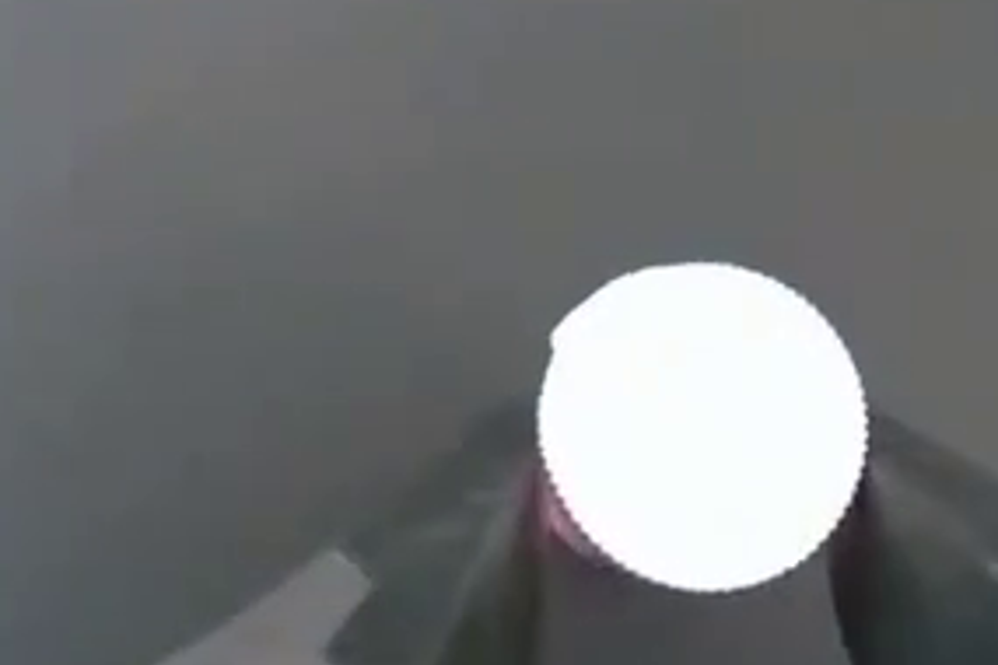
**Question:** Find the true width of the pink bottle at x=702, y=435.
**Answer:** 3 centimetres

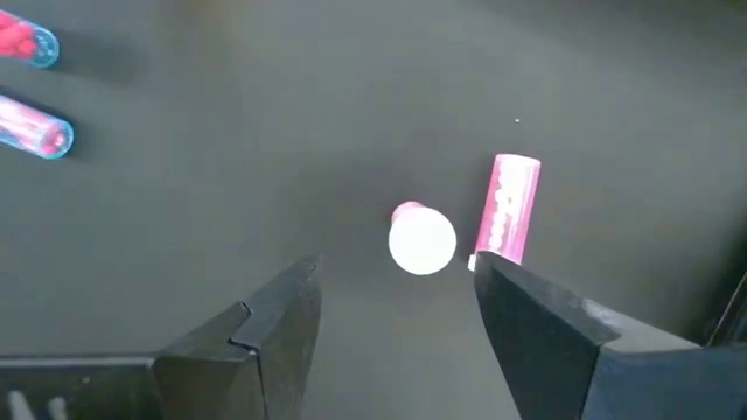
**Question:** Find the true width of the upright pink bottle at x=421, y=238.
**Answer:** 3 centimetres

